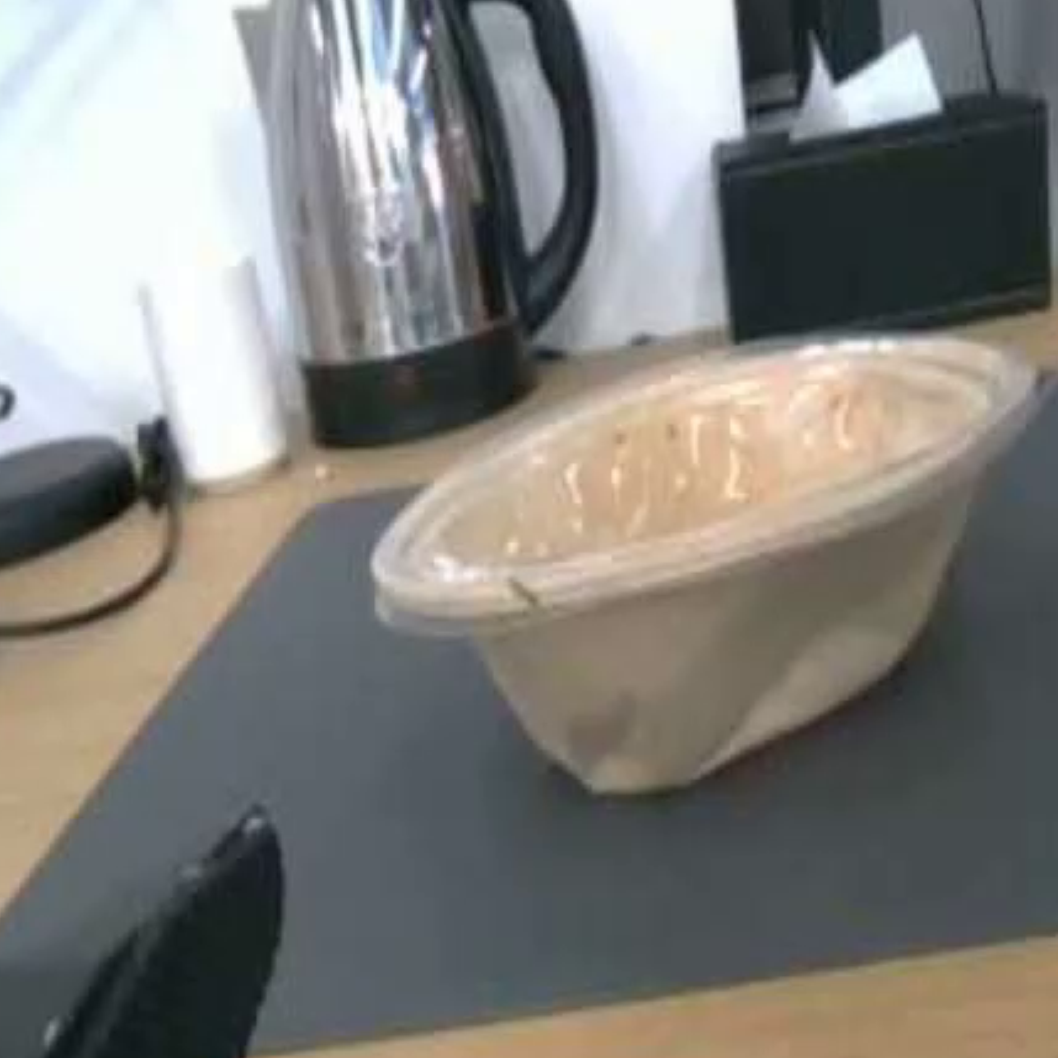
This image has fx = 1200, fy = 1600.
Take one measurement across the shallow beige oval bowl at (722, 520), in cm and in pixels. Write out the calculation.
Physical size ~ 12.2 cm
Edge pixels: (650, 376), (820, 716)
Size in the image = sqrt((820 - 650)**2 + (716 - 376)**2) = 380 px
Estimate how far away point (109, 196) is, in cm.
85.9
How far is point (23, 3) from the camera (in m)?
0.819
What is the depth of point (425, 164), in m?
0.724
